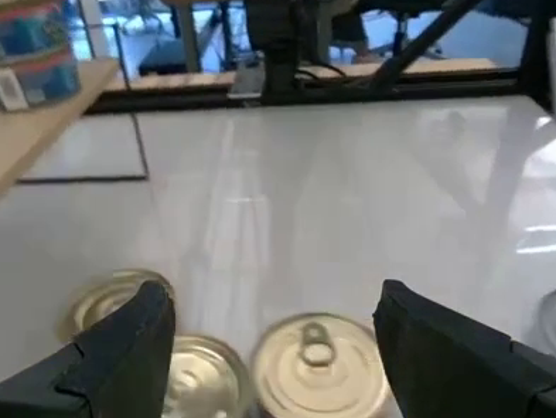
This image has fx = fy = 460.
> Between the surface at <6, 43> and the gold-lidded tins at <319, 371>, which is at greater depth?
the surface at <6, 43>
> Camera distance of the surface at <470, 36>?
315.6 cm
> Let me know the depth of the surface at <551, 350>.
30.2 cm
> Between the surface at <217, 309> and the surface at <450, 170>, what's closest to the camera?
the surface at <217, 309>
